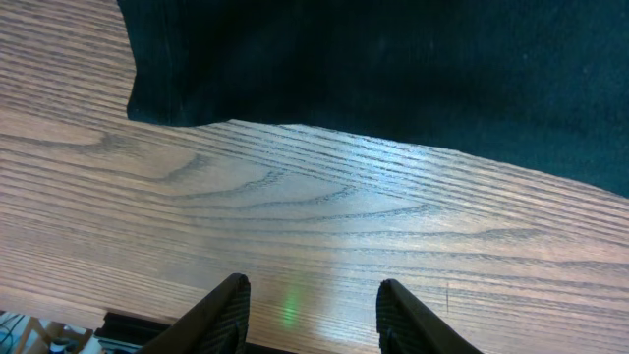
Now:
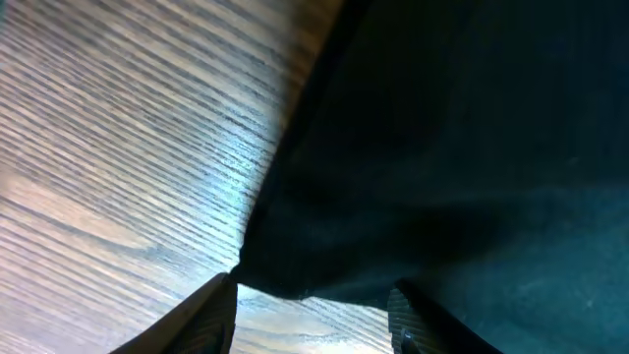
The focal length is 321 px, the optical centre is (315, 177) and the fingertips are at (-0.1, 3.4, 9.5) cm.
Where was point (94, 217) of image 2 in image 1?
[52, 125]
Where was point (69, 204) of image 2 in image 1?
[29, 118]
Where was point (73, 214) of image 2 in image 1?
[38, 128]
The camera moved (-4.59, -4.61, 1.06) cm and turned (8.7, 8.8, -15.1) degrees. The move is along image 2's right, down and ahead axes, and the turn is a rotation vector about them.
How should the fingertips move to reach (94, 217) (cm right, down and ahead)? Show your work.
Same point in image 1: (52, 125)
Lens distortion: small
Without the rotation = (52, 125) rotated by (-8.7, -8.8, 15.1) degrees = (-11, 89)
Shift in y = 89 - 217 = -128 px
Pixels from centre = 89 - 177 = -88 px
Depth = (focal length × move down - pixels from centre × move ahead) / shift = (321 × (-4.61) - (-88) × 1.06) / (-128) = (-1479.81 - (-93.28)) / (-128) = -1386.53 / (-128) = 10.8 cm
Right of the camera = (x - centre x) × depth / focal length = (94 - 315) × 10.8 / 321 = -7.4 cm
Down from the camera = (y - centre y) × depth / focal length = (217 - 177) × 10.8 / 321 = 1.3 cm
From the fingertips = (right, down, depth) - fingertips = (-7.4, 1.3, 10.8) - (-0.1, 3.4, 9.5) = (-7.3, -2.1, 1.3) cm
Would closing now pinch that exact spot? no
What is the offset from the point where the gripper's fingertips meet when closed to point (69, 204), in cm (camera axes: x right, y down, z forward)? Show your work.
Same point in image 1: (29, 118)
Lens distortion: small
Without the rotation = (29, 118) rotated by (-8.7, -8.8, 15.1) degrees = (-36, 74)
Shift in y = 74 - 204 = -130 px
Pixels from centre = 74 - 177 = -103 px
Depth = (focal length × move down - pixels from centre × move ahead) / shift = (321 × (-4.61) - (-103) × 1.06) / (-130) = (-1479.81 - (-109.18)) / (-130) = -1370.63 / (-130) = 10.5 cm
Right of the camera ≈ -8.2 cm
Down from the camera ≈ 0.9 cm
From the fingertips = (right, down, depth) - fingertips = (-8.2, 0.9, 10.5) - (-0.1, 3.4, 9.5) = (-8.1, -2.5, 1.0) cm
Would closing now pinch that exact spot? no
